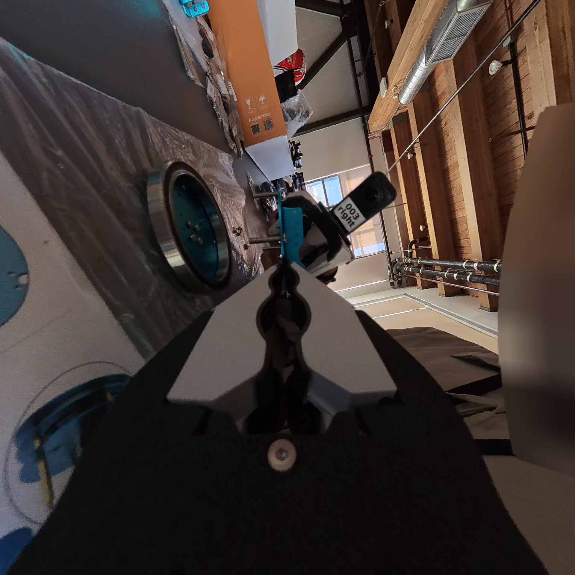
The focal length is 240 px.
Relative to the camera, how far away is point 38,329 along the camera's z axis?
0.07 meters

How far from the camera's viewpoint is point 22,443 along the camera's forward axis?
66 millimetres

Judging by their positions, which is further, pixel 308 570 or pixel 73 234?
pixel 73 234

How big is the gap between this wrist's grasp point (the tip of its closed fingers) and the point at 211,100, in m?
0.29

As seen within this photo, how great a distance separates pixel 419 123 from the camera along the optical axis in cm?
434.1

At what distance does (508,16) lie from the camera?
256.4 centimetres

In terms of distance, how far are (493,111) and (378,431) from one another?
4.62 m

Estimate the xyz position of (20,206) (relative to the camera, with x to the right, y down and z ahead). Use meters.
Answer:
(-0.086, -0.026, 0.077)

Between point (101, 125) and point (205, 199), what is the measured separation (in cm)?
8.4

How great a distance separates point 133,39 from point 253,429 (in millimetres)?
314

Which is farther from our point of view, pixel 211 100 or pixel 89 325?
pixel 211 100

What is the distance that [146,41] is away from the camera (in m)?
0.18

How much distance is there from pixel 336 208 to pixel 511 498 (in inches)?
13.24

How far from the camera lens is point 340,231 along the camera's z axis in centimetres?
30.8

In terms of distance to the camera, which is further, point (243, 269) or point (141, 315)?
point (243, 269)

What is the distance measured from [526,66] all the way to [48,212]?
4.25 m

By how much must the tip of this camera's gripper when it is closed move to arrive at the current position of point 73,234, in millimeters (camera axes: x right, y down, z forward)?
(-82, -6, -60)

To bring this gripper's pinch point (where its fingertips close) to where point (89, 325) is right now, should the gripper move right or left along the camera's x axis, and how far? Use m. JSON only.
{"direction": "left", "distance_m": 0.075}

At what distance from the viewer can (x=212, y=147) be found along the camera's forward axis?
0.28m

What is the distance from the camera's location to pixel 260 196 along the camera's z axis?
431 millimetres

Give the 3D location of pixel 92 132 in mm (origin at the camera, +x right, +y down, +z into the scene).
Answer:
(-91, -72, 112)

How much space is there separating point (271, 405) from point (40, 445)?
0.730 feet

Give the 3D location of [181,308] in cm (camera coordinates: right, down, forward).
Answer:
(-6.6, 1.3, 15.2)

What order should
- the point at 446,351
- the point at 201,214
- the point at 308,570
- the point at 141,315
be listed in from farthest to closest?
the point at 446,351, the point at 201,214, the point at 141,315, the point at 308,570

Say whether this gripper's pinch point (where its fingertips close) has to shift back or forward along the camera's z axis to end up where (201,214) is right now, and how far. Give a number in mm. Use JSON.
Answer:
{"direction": "forward", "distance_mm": 44}

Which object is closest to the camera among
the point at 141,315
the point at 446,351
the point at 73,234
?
the point at 73,234

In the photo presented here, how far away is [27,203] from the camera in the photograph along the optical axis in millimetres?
79
